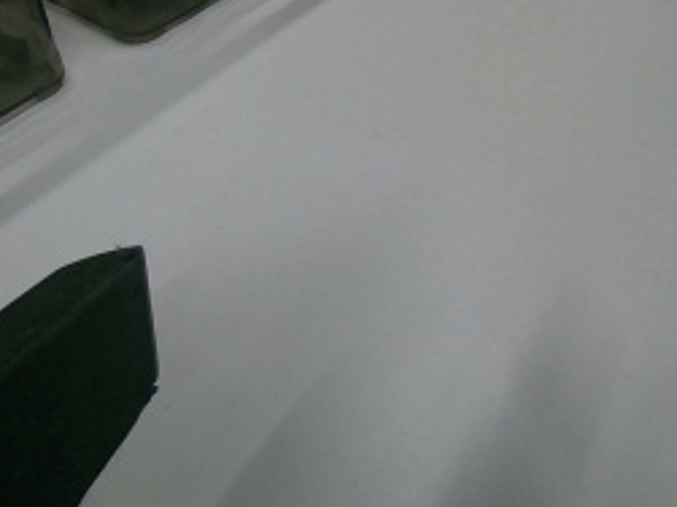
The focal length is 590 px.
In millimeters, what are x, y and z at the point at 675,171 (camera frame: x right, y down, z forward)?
(113, -28, 186)

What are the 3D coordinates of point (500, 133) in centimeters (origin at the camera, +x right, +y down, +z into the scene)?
(5.5, -4.0, 19.2)

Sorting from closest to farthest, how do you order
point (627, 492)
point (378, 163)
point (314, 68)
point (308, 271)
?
point (627, 492) → point (308, 271) → point (378, 163) → point (314, 68)

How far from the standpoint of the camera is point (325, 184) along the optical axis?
174mm

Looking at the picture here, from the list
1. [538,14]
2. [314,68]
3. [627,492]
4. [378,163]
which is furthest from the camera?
[538,14]

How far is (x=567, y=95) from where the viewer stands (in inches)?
8.14

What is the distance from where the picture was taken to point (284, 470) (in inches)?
4.97

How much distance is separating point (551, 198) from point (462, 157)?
0.031 metres

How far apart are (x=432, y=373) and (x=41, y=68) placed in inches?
5.86

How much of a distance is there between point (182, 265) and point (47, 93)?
0.268ft

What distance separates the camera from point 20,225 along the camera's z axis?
0.527 ft

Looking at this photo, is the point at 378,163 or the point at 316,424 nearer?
the point at 316,424

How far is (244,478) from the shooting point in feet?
0.410

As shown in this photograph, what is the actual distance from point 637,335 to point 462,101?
0.098 meters

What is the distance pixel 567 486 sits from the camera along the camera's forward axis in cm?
12.6

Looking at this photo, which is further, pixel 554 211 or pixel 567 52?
pixel 567 52

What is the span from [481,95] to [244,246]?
103mm

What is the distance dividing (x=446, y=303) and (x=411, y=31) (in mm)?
124

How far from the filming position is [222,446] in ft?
0.422

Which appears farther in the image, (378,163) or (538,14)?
(538,14)

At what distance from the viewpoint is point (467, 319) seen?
5.89 inches

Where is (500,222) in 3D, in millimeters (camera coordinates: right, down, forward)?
(48, -9, 169)

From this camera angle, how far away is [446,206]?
0.172 m
